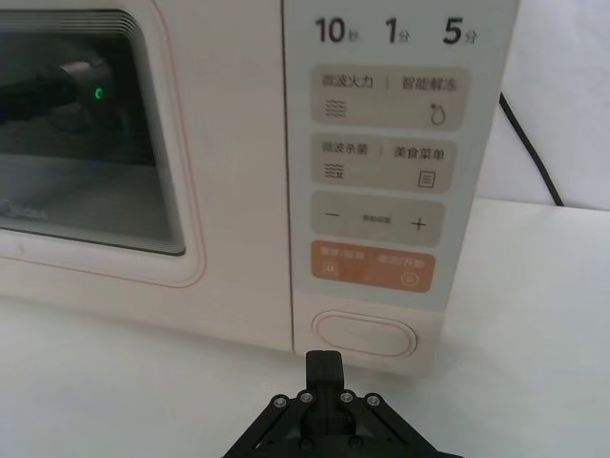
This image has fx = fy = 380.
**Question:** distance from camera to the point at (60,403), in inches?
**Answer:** 8.7in

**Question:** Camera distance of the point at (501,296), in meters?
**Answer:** 0.302m

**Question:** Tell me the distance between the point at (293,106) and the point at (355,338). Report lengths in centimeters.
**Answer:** 12.9cm

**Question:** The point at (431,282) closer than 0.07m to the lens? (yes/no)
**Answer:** no

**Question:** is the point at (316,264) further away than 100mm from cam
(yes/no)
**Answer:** yes

